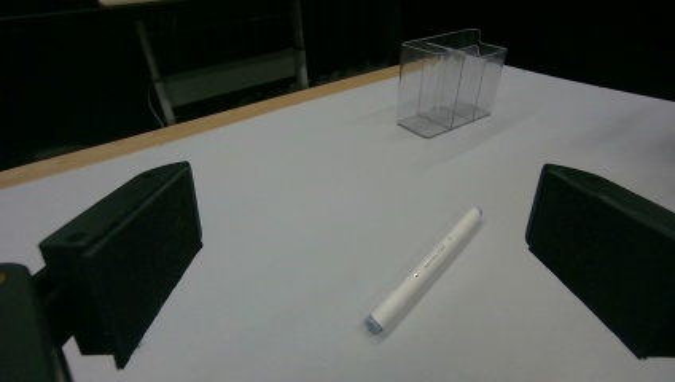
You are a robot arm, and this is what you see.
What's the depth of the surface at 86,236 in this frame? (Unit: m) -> 0.059 m
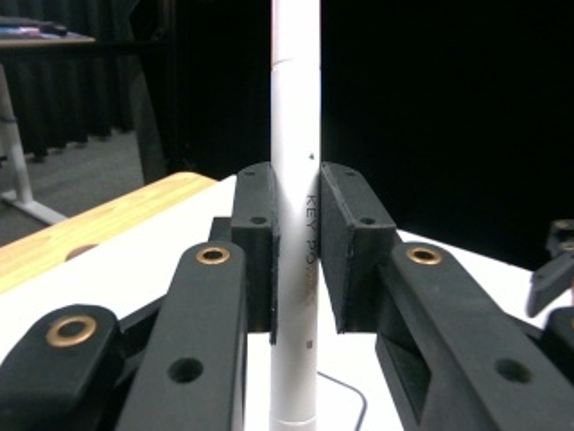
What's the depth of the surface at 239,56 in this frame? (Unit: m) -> 0.997 m
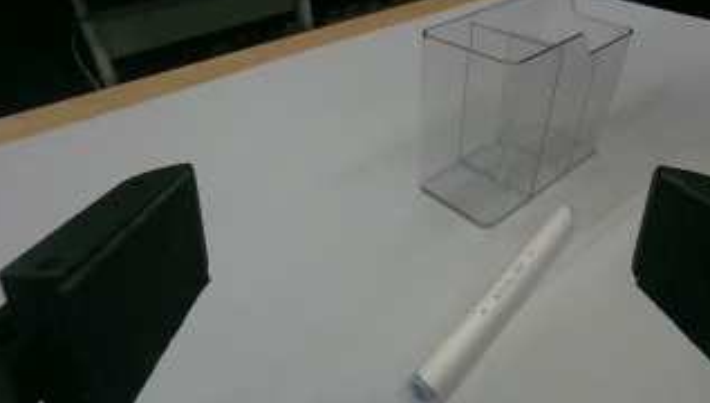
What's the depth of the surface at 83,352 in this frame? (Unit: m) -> 0.066 m
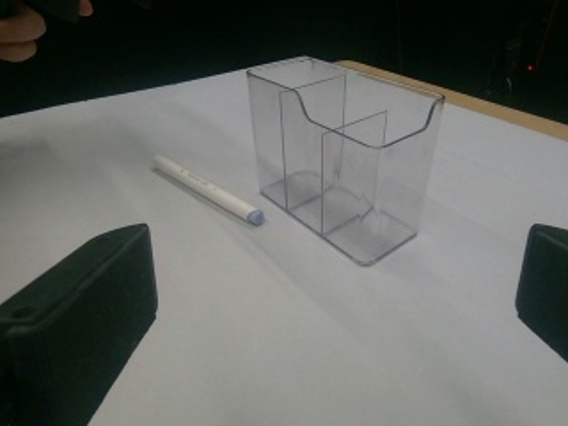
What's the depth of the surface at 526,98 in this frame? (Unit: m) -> 1.973 m
